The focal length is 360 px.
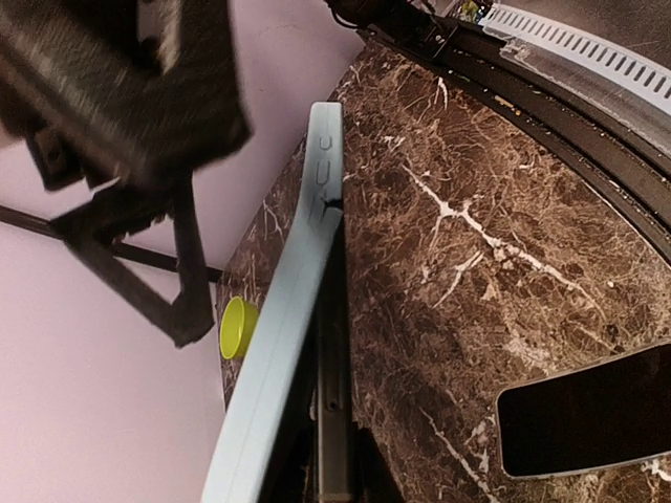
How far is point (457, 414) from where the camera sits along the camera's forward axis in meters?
0.276

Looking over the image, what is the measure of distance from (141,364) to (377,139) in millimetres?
647

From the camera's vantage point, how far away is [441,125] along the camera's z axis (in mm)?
385

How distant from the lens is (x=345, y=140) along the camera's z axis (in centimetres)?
55.7

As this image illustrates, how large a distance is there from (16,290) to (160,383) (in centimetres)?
39.8

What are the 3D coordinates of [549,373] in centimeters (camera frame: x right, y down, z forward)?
(16.5, 8.9, 22.1)

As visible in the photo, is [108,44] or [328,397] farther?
[328,397]

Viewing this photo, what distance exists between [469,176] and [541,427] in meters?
0.240

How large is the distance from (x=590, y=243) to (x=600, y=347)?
0.253 ft

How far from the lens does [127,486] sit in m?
0.477

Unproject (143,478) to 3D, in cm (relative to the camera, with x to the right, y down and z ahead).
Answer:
(-33.4, 41.0, 50.6)

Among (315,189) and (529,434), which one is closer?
(315,189)

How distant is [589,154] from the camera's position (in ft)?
0.755

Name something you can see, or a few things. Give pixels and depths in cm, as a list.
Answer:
- dark phone [577,417]: 18.6 cm
- case [282,304]: 7.8 cm

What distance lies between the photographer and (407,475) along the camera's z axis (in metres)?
0.294

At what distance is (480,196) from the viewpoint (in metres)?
0.319

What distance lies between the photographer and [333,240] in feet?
0.286
